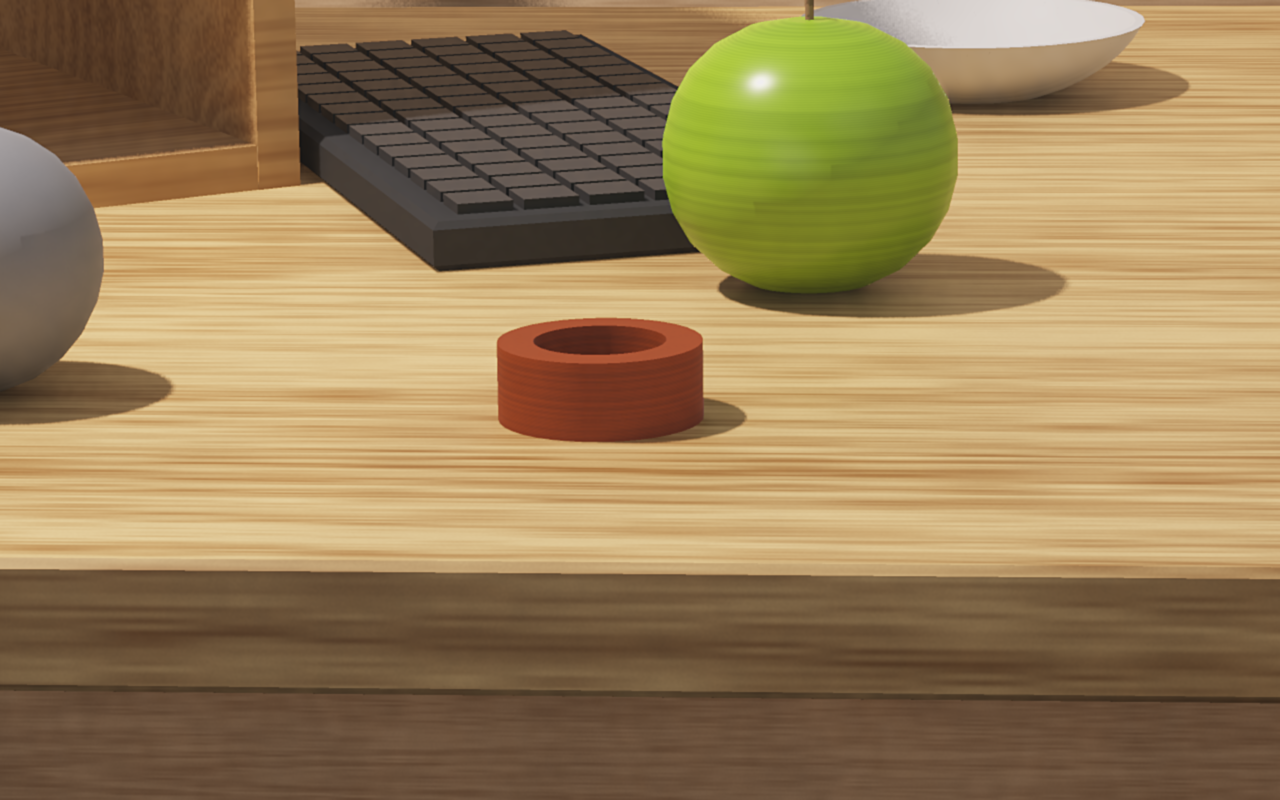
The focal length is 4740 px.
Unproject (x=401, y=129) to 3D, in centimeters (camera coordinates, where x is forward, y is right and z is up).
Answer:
(142.2, -7.2, 8.1)

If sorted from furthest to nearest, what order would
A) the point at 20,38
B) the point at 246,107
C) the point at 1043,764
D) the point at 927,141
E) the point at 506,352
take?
1. the point at 1043,764
2. the point at 20,38
3. the point at 246,107
4. the point at 927,141
5. the point at 506,352

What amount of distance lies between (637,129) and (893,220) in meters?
0.196

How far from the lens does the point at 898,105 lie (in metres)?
1.236

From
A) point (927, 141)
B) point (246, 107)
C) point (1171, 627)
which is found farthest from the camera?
point (246, 107)

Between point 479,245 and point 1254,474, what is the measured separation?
11.76 inches

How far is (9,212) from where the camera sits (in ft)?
3.724

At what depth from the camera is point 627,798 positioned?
1981 millimetres

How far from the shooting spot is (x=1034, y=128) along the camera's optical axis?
4.936 ft

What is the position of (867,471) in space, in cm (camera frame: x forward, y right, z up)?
(108.3, 5.2, -1.6)

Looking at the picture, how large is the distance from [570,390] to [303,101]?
400mm

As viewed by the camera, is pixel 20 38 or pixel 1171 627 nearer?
pixel 1171 627

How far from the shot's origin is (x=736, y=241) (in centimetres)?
124.3

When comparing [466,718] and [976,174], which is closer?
[976,174]

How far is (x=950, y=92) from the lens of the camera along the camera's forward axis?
1536 millimetres

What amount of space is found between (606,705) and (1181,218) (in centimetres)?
65.9

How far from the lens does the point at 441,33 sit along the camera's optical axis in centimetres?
170.6

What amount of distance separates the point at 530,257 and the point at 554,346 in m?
0.166

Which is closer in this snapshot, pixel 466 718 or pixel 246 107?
pixel 246 107

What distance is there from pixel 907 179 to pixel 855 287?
1.51 inches

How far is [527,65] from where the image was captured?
1.532 m

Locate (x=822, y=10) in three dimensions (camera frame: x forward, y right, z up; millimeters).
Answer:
(1594, 61, 131)

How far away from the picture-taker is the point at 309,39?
5.567 ft
